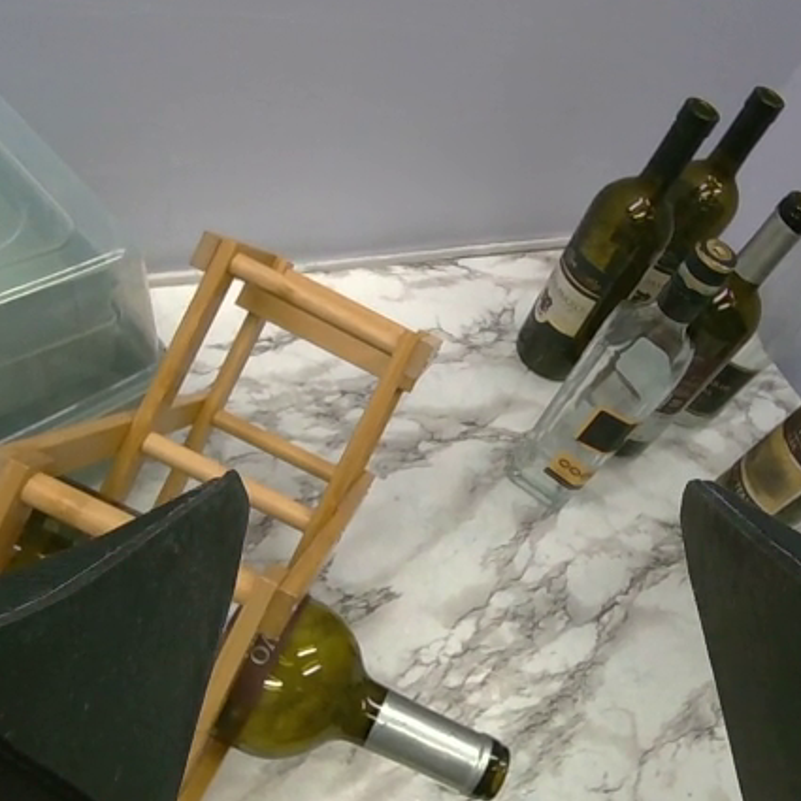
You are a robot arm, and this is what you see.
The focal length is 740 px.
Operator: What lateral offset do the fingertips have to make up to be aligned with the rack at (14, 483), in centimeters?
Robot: It's 17.5 cm left.
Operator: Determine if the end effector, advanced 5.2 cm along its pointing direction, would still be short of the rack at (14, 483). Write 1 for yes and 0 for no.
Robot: 1
